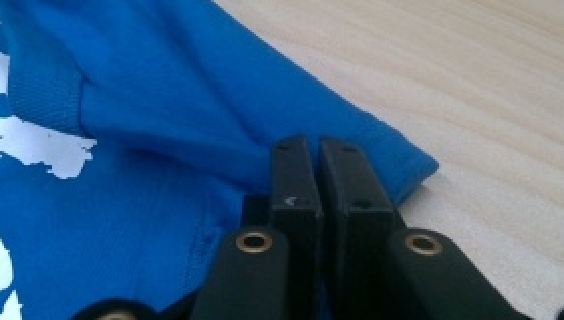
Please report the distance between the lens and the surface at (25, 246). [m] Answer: Approx. 0.098m.
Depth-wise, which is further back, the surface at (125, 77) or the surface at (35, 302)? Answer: The surface at (125, 77).
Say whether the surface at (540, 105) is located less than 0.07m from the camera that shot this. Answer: No.
